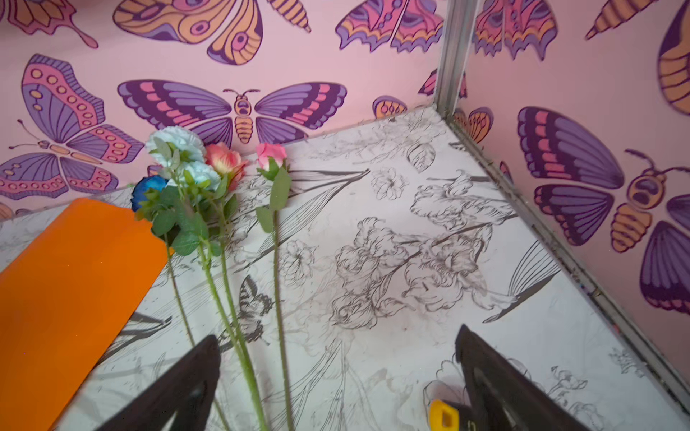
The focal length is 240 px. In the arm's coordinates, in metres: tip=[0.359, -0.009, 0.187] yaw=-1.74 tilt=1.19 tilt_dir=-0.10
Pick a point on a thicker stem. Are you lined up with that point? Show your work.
Thicker stem: at (276, 288)
Where the gripper would land, going straight down: (368, 399)
Error right in the image: about -0.103 m
Error up in the image: about 0.107 m
Image right, in the arm's axes = (cos(yaw), sin(yaw)) = (cos(-1.74), sin(-1.74)) = (-0.168, -0.986)
Image up, in the arm's axes = (-sin(yaw), cos(yaw)) = (0.986, -0.168)
Move = error right * image right + error up * image up = -0.103 * (-0.168, -0.986) + 0.107 * (0.986, -0.168) = (0.123, 0.084) m
New position = tip + move = (0.359, -0.009) + (0.123, 0.084) = (0.482, 0.075) m
Length of the move = sqrt(0.123^2 + 0.084^2) = 0.149 m
Lined up (within 0.02 m)? 0.149 >= 0.02, so no
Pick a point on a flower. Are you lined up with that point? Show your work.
Flower: at (154, 181)
Where the gripper would land, going straight down: (368, 399)
Error right in the image: about -0.310 m
Error up in the image: about 0.265 m
Image right, in the arm's axes = (cos(yaw), sin(yaw)) = (cos(-1.74), sin(-1.74)) = (-0.168, -0.986)
Image up, in the arm's axes = (-sin(yaw), cos(yaw)) = (0.986, -0.168)
Move = error right * image right + error up * image up = -0.310 * (-0.168, -0.986) + 0.265 * (0.986, -0.168) = (0.313, 0.261) m
New position = tip + move = (0.359, -0.009) + (0.313, 0.261) = (0.672, 0.252) m
Length of the move = sqrt(0.313^2 + 0.261^2) = 0.408 m
Lined up (within 0.02 m)? 0.408 >= 0.02, so no
